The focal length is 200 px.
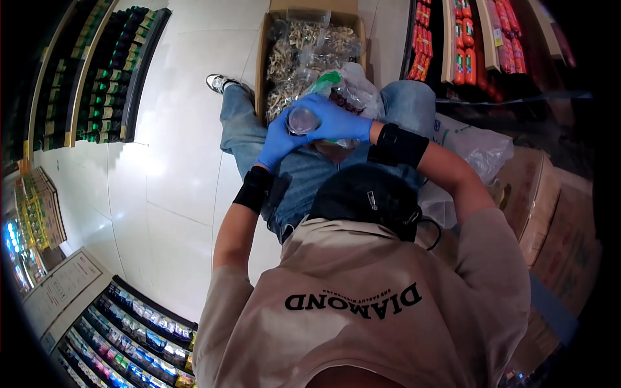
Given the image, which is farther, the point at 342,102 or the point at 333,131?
the point at 342,102

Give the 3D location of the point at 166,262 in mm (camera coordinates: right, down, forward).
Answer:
(-1100, 546, 1236)

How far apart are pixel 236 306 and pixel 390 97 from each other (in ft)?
2.08

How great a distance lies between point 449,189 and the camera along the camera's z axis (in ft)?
1.05

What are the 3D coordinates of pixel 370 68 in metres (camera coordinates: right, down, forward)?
(0.356, -0.681, 0.874)

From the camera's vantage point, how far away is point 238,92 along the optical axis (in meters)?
0.75

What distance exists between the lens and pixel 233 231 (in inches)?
15.39

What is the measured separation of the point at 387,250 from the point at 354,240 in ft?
0.20

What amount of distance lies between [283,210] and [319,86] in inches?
13.05

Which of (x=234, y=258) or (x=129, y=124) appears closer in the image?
(x=234, y=258)

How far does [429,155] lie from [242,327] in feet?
1.34

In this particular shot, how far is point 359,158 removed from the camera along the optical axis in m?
0.48

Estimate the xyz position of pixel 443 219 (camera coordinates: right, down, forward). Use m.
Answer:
(0.419, 0.077, 0.491)

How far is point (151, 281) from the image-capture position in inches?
52.83

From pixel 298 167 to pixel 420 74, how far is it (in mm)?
817

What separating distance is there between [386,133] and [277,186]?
0.905ft

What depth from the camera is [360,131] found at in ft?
1.24

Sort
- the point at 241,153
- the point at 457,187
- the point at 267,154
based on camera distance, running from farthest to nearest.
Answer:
the point at 241,153 > the point at 267,154 > the point at 457,187

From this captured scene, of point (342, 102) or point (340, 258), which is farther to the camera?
point (342, 102)

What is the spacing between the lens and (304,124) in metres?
0.49

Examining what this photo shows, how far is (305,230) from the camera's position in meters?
0.41

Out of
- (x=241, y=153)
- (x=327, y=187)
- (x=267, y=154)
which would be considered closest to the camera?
(x=327, y=187)

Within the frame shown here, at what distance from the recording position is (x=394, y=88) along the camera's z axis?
49.8 centimetres
